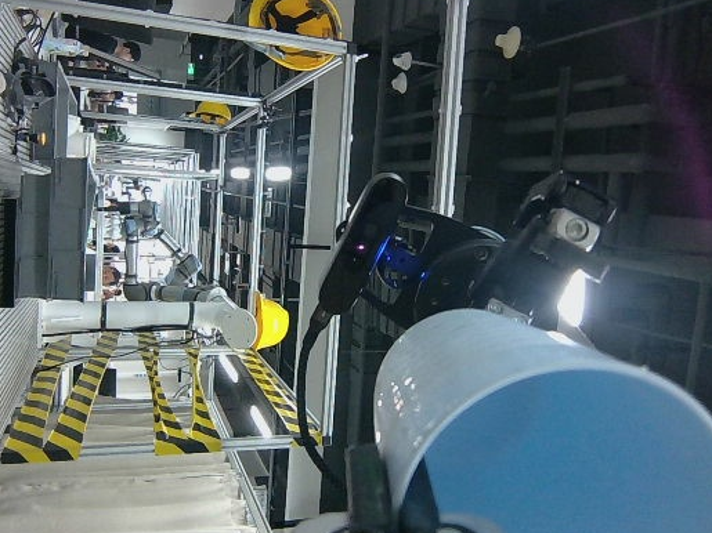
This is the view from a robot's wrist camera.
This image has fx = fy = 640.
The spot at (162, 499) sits 274 centimeters from the camera.
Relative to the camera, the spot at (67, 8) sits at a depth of 159 centimeters.
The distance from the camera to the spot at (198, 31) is 167 centimeters.
